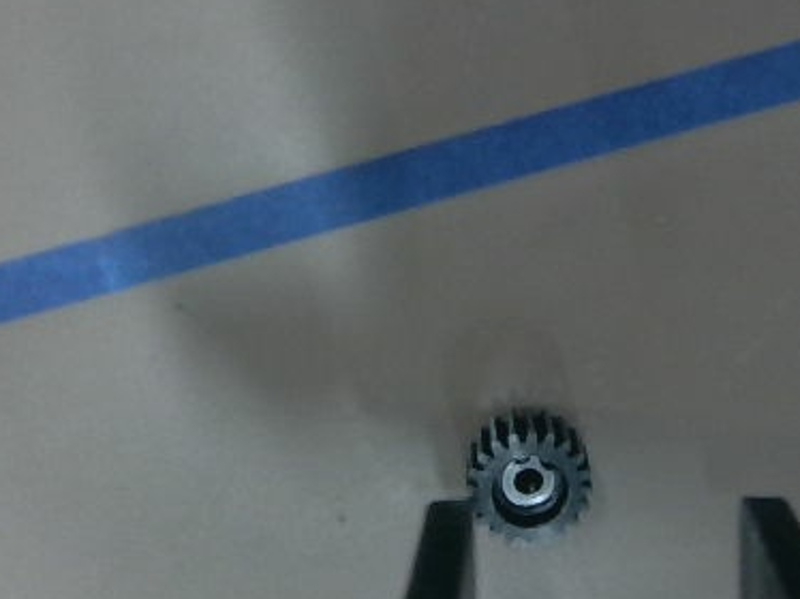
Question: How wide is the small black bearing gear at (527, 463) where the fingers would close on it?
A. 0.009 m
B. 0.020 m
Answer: B

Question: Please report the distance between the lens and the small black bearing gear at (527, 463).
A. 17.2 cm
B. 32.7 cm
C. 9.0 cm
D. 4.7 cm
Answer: A

